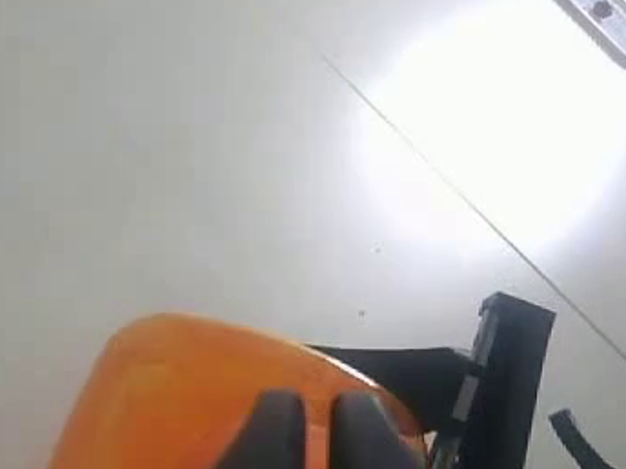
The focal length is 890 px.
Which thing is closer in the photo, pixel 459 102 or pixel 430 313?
pixel 430 313

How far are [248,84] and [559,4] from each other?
0.626 meters

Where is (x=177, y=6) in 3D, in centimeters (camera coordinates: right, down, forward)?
(-9.8, -16.6, 66.1)

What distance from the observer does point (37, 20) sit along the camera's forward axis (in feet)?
1.852

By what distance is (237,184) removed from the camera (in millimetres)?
578

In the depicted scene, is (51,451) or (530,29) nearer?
(51,451)

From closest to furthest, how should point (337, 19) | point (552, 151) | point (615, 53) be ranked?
point (337, 19)
point (552, 151)
point (615, 53)

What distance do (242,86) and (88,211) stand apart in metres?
0.193

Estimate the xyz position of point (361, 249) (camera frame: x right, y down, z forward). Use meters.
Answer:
(0.033, 0.011, 0.608)

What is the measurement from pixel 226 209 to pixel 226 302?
0.072 meters

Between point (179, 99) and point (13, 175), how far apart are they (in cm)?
14.7

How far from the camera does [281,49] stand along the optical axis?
27.76 inches

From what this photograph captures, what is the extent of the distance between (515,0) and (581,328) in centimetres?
49.5

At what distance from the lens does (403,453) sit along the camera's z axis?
97mm

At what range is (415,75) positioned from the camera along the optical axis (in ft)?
2.645

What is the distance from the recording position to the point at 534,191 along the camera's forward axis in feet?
2.615

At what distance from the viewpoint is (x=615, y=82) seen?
108.0cm

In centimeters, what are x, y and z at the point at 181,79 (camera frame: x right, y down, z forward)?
(-8.9, -10.5, 61.1)

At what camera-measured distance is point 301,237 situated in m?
0.581

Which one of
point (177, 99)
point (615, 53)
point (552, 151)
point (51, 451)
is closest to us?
point (51, 451)

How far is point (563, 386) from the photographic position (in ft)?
2.109

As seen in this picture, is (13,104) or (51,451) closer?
(51,451)

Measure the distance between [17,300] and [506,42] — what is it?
67.9cm
